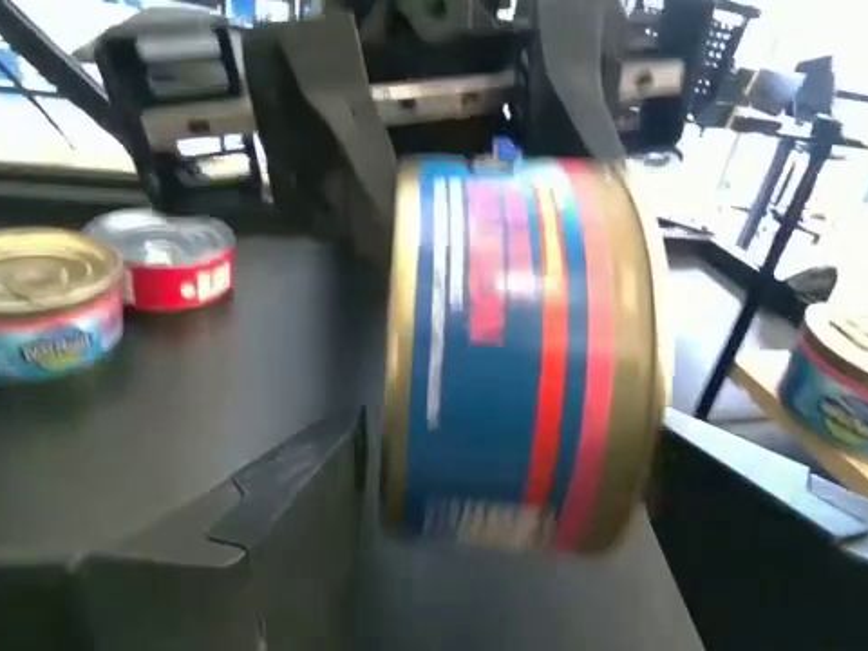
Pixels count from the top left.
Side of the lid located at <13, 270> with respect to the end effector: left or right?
Left.

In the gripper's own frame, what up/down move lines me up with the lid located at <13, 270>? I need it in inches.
Down 0.8 inches.

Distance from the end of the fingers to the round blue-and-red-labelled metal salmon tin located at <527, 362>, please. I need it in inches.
~0.9 inches.

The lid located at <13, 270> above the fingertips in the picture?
Yes.

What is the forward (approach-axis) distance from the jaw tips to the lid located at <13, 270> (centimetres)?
~18.6 centimetres.

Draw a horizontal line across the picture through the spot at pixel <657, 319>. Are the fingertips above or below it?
Below.

